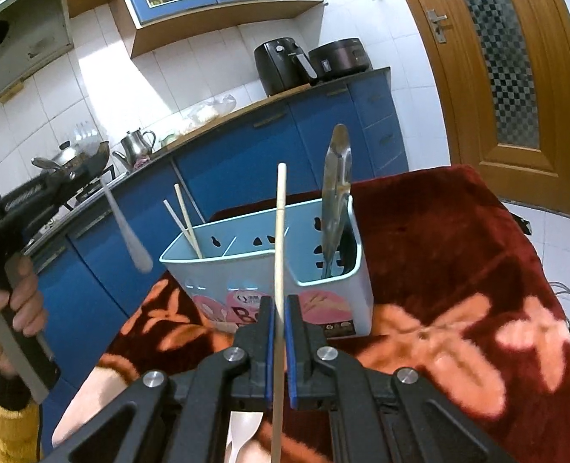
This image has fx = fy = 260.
Need depth of the dark red blanket at (447, 247) from the camera. Give it in centimeters.
=> The dark red blanket at (447, 247) is at a depth of 25.5 cm.
What's the spatial distance between the metal spoon-like utensil at (336, 179) and the cream plastic fork at (240, 435)? Give it in centimeters.
=> Measured in 3D, the distance from the metal spoon-like utensil at (336, 179) to the cream plastic fork at (240, 435) is 22.0 cm.
Find the distance between the metal spoon-like utensil at (336, 179) and the camera. Give it in centimeters.
=> The range from the camera to the metal spoon-like utensil at (336, 179) is 19.7 cm.
The cream plastic fork at (240, 435) vs the spot at (330, 119): is the first one farther from the camera? (yes/no)
=> No.
ok so the spot at (470, 128) and the light-blue utensil box at (248, 274), which one is further away from the camera in this shot
=> Of the spot at (470, 128) and the light-blue utensil box at (248, 274), the more remote from the camera is the spot at (470, 128).
From the camera, how far is the spot at (410, 217)? Give it in centimeters.
=> The spot at (410, 217) sits 33.1 cm from the camera.
